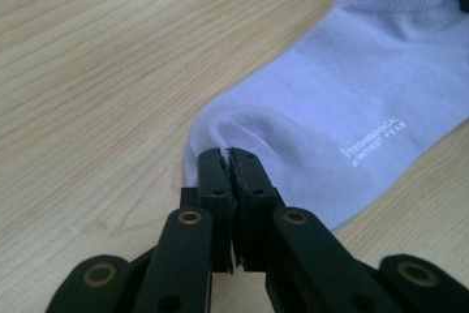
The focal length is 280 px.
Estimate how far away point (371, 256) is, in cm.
12.5
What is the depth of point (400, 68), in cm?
15.0
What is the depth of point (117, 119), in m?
0.137
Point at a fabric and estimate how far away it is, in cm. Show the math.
Location: (340, 112)
Edge pixels: (289, 49), (394, 181)
Span in the image = √((394 - 289)² + (181 - 49)²) = 169 px
Actual span ≈ 8.5 cm
Distance = focal length × actual span / span in the image = 280 × 8.5 / 169 = 14.1 cm
